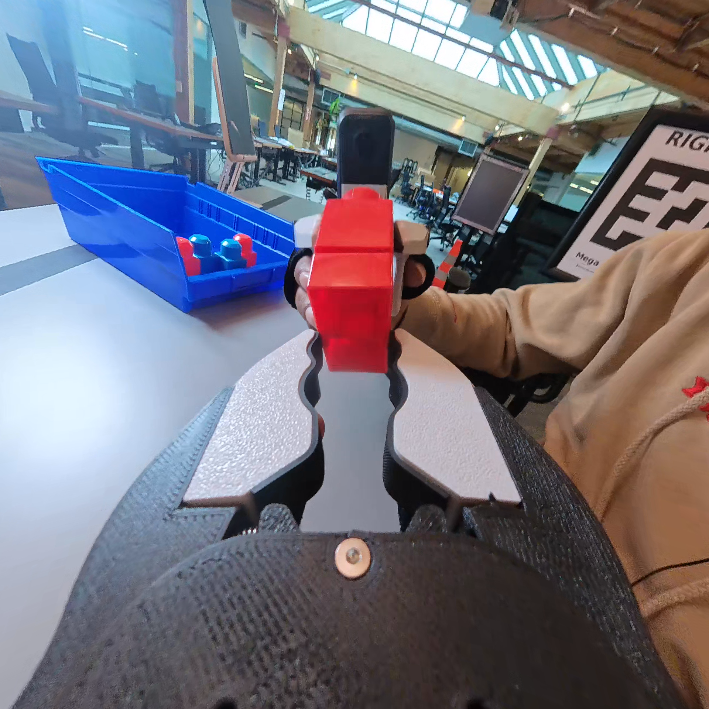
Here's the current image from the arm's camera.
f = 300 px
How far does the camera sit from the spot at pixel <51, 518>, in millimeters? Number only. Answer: 172
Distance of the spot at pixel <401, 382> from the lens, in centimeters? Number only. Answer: 9.7
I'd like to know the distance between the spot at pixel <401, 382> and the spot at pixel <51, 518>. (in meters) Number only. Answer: 0.223
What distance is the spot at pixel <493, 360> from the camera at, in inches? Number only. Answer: 15.9
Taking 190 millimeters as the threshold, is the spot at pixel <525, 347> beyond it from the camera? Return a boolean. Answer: true
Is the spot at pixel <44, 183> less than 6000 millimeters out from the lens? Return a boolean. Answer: true
